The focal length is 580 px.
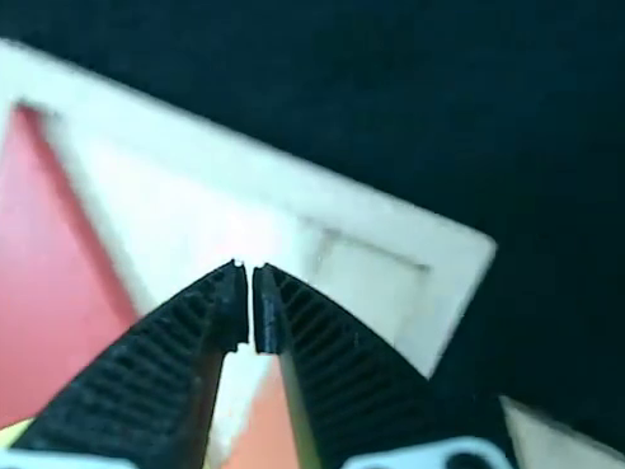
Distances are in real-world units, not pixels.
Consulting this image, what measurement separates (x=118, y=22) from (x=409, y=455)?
105 millimetres

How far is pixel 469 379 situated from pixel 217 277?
0.068 metres

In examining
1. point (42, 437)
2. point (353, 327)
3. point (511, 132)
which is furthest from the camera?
point (511, 132)

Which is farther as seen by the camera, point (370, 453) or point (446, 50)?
point (446, 50)

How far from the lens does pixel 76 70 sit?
0.419 feet

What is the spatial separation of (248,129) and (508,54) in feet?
0.195

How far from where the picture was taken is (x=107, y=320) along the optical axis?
0.456 ft

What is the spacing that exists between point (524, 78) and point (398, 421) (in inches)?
3.17

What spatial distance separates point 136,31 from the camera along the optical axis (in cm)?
12.5

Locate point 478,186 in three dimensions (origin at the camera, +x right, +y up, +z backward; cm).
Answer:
(3.8, 1.1, -13.4)

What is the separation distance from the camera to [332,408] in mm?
90

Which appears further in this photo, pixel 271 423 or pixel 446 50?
pixel 271 423

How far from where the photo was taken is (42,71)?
12.6cm

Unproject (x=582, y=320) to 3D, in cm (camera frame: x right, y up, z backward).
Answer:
(6.4, -2.0, -14.2)

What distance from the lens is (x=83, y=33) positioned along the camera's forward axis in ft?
0.412

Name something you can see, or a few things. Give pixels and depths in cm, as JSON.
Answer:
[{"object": "red triangle", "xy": [8, 290], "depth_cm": 13.7}]

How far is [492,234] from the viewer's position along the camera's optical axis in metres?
0.137

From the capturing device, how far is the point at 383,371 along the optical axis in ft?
0.323
